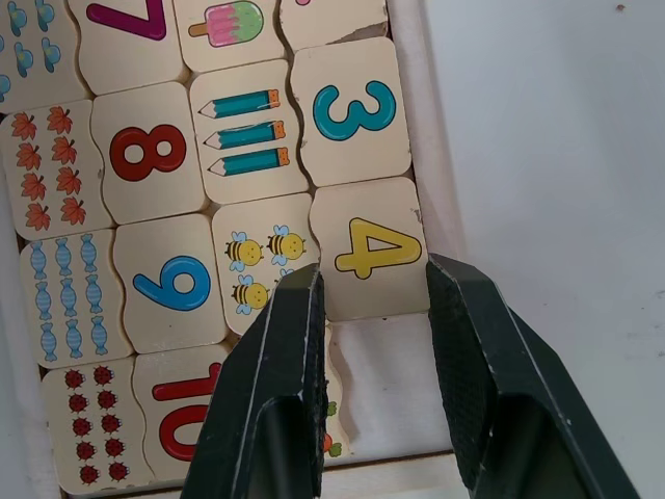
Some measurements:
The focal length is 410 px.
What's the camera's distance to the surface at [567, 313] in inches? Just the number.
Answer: 4.2
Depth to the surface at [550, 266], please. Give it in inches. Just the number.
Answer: 4.2
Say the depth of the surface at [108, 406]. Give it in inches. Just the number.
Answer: 4.5
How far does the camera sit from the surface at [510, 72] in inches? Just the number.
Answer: 4.2
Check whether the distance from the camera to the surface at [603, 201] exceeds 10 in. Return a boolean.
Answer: false
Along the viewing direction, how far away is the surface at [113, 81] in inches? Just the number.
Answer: 4.3
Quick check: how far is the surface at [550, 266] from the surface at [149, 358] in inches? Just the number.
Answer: 4.4
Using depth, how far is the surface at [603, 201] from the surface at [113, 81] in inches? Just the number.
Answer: 5.3
